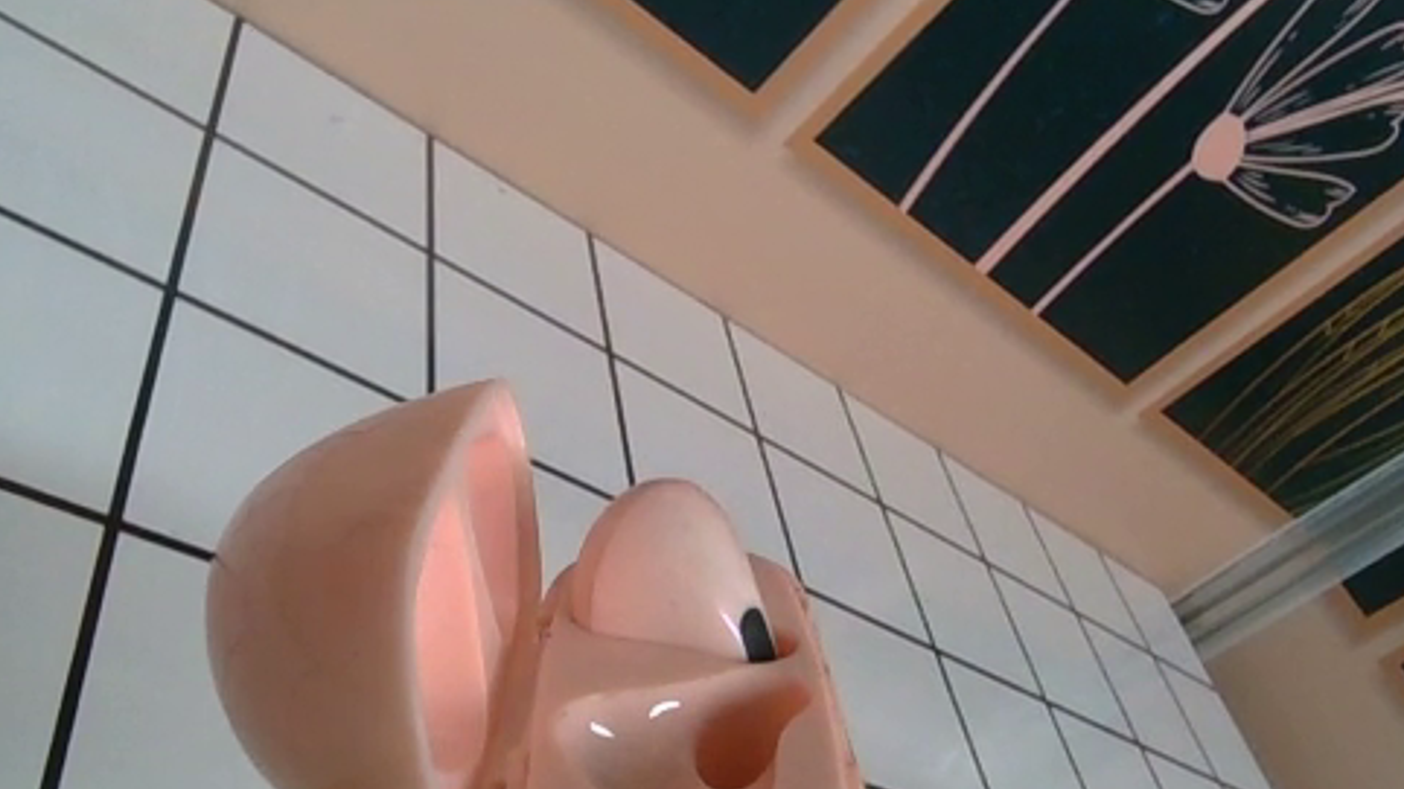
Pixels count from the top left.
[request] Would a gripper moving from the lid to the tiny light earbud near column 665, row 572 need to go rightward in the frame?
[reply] Yes
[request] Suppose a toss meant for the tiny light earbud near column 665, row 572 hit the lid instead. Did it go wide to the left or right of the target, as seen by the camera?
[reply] Left
